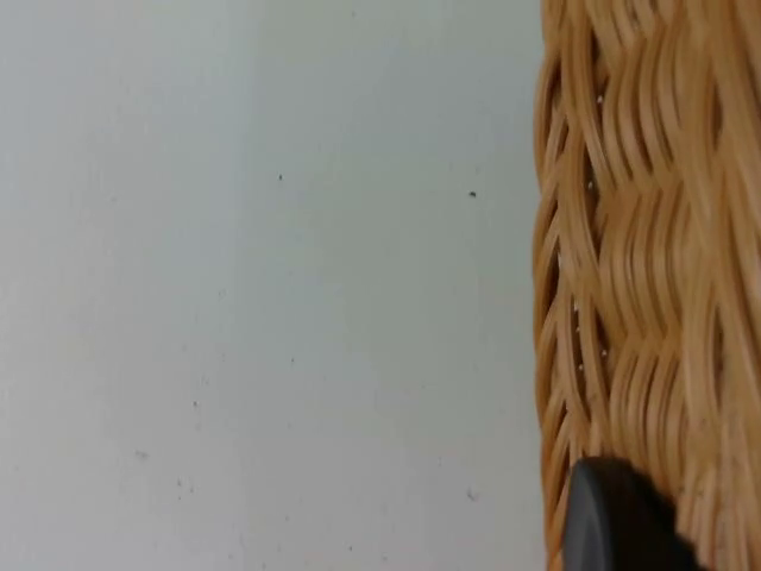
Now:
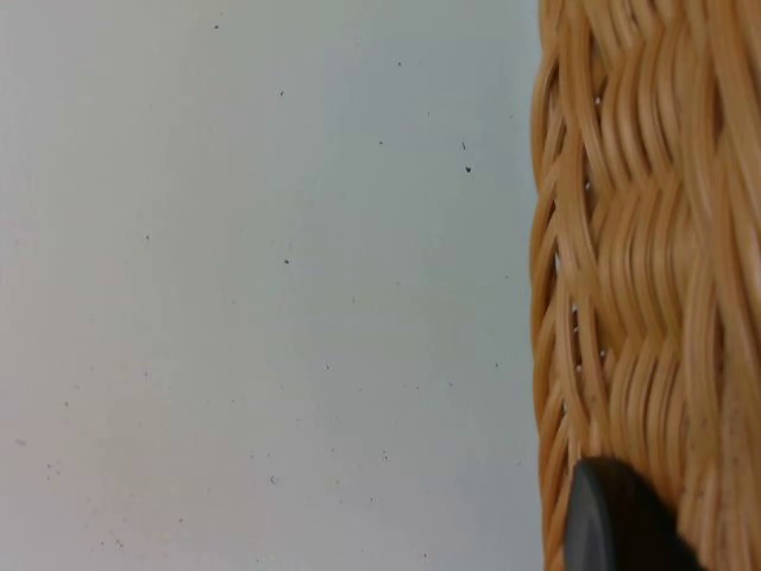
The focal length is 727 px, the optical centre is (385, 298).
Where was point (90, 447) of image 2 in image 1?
[231, 457]
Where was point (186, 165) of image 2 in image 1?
[328, 67]
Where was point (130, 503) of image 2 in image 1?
[286, 530]
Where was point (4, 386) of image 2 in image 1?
[117, 381]
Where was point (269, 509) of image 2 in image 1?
[471, 538]
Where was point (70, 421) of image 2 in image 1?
[203, 424]
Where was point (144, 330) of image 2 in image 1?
[288, 299]
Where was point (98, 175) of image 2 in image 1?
[213, 92]
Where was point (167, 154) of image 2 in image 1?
[302, 53]
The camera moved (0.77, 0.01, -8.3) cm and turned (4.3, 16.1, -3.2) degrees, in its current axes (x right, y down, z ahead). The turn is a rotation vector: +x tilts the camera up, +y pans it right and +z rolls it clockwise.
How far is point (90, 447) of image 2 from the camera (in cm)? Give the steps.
In image 1: (231, 457)
Lens distortion: small
With the camera's turn undone = (231, 457) rotated by (-4.3, -16.1, 3.2) degrees = (-21, 521)
Parallax in x = -21 - 90 = -111 px
Pixels from centre = -21 - 385 = -406 px
Depth = (focal length * move right - pixels from centre * move ahead) / parallax = (727 * 0.77 - (-406) * (-8.3)) / (-111) = (559.79 - 3369.8) / (-111) = -2810.01 / (-111) = 25.3 cm
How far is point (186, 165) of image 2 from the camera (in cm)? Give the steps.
In image 1: (328, 67)
Lens distortion: small
With the camera's turn undone = (328, 67) rotated by (-4.3, -16.1, 3.2) degrees = (128, 105)
Parallax in y = 105 - 165 = -60 px
Pixels from centre = 105 - 298 = -193 px
Depth = (focal length * move down - pixels from centre * move ahead) / parallax = (727 * 0.01 - (-193) * (-8.3)) / (-60) = (7.27 - 1601.9) / (-60) = -1594.63 / (-60) = 26.6 cm
